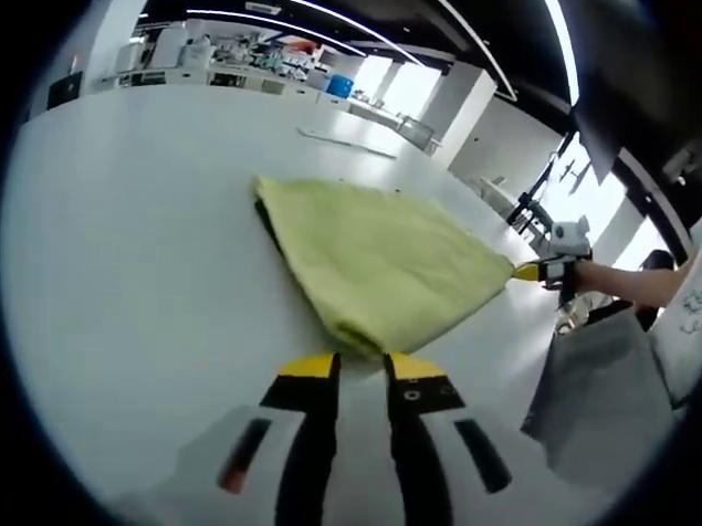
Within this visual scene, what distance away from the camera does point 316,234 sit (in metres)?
0.203

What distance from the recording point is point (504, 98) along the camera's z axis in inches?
133.77

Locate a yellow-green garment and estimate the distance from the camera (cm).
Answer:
(378,258), 21.9 cm

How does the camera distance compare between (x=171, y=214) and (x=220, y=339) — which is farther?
(x=171, y=214)

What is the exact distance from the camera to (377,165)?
0.458 metres

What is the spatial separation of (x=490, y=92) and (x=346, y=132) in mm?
4814

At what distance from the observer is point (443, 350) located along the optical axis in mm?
170

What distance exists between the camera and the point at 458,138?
3.815 m

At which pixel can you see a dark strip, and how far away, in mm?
[268, 225], 192 mm

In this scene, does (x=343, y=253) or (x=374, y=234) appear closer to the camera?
(x=343, y=253)

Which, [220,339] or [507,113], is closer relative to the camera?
[220,339]

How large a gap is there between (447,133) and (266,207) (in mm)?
4551

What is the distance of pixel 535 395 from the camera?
166mm

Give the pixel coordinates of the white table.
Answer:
(129,252)

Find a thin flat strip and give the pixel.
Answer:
[345,144]

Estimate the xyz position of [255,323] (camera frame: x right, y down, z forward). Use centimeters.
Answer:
(-5.7, 3.6, 12.8)

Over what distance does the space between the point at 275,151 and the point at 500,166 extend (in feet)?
17.218

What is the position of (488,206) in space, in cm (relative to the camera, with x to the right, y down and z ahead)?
(51.6, -21.3, 75.2)

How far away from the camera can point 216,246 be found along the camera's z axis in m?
0.152

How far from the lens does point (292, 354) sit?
0.407ft

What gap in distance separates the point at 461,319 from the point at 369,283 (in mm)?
104
